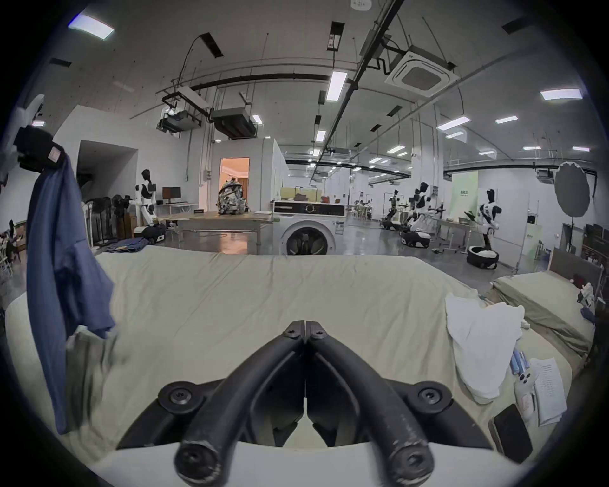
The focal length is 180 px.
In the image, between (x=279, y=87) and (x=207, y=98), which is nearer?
(x=207, y=98)

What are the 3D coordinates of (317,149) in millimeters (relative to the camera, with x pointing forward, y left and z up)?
(7424, -608, 4246)

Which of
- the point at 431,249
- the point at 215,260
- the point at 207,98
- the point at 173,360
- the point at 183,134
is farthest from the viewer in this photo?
the point at 183,134

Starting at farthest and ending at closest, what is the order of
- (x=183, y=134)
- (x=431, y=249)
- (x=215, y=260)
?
(x=183, y=134)
(x=431, y=249)
(x=215, y=260)

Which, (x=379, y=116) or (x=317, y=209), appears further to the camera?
(x=379, y=116)

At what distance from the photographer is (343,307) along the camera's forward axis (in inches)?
19.32

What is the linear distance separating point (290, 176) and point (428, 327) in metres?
8.015

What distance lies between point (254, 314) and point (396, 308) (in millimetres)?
408

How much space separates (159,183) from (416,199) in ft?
23.318

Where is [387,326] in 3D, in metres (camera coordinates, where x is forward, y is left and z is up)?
(0.396, -0.209, -0.211)

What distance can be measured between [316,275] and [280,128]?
332.86 inches

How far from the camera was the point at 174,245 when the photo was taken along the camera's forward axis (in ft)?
9.812

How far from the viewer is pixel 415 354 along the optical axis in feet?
0.961

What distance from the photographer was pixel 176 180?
4.768 meters

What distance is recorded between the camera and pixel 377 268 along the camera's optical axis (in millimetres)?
792

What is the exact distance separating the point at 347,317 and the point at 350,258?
50.6cm

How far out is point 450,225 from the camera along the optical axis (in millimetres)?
3459

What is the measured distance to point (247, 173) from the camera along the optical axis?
5.943 metres

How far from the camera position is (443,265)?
2.548 meters

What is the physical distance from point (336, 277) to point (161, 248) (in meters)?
1.032

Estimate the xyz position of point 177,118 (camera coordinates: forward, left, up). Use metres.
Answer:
(3.607, 3.772, 3.709)

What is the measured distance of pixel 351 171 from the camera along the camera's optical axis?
277.23 inches
